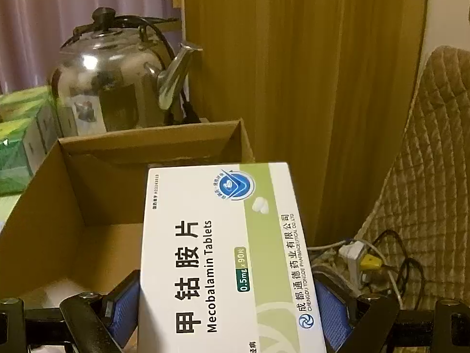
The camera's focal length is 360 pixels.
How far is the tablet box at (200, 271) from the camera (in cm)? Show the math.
Physical size ≈ 6.2 cm
Edge pixels: (141, 270), (311, 273)
Size in pixels = √((311 - 141)² + (273 - 270)²) = 170 px
Depth = focal length × physical size / size in pixels = 360 × 6.2 / 170 = 13.1 cm
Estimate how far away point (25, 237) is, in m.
0.281
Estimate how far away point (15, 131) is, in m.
0.475
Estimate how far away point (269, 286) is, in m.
0.125
